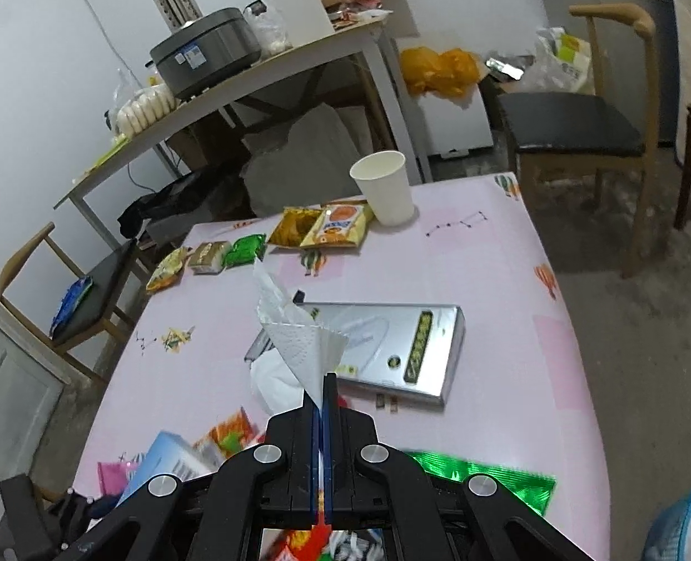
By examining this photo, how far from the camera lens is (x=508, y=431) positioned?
21.6 cm

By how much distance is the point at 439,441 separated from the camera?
23.1 centimetres

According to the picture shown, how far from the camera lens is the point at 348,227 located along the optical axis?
0.44 metres

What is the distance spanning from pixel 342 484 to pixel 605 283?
993 mm

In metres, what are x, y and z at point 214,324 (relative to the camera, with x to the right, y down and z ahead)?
(-0.176, 0.057, 0.433)

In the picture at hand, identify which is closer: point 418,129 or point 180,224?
point 180,224

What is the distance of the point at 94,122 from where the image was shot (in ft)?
4.93

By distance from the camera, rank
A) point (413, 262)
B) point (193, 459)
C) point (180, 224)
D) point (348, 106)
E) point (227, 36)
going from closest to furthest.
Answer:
point (193, 459) → point (413, 262) → point (227, 36) → point (180, 224) → point (348, 106)

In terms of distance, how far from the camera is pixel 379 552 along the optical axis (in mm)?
162

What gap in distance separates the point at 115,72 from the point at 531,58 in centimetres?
249.2

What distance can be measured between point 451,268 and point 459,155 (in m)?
1.27

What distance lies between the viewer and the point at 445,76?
1231mm

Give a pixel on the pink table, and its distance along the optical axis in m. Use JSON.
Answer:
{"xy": [482, 271], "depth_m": 0.337}

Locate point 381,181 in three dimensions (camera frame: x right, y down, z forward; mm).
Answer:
(43, -116, 391)

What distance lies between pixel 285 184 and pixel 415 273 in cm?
95.2

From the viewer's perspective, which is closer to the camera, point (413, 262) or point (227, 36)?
point (413, 262)

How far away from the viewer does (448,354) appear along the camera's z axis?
241 millimetres

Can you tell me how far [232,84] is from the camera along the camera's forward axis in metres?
0.62
